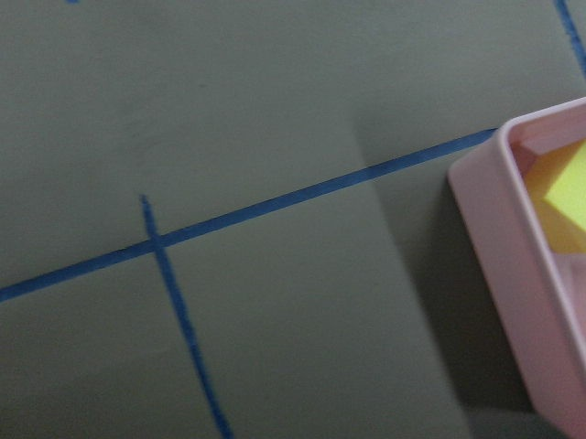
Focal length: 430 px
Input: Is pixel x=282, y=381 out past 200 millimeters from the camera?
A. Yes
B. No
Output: A
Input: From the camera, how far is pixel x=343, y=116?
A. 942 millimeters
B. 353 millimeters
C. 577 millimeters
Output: B
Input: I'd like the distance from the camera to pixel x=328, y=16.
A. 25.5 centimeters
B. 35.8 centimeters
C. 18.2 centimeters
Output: B
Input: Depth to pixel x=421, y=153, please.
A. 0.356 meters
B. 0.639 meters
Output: A
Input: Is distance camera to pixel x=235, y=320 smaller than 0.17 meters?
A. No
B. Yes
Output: A
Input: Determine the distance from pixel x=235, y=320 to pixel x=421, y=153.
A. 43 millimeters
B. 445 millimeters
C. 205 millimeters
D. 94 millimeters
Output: C
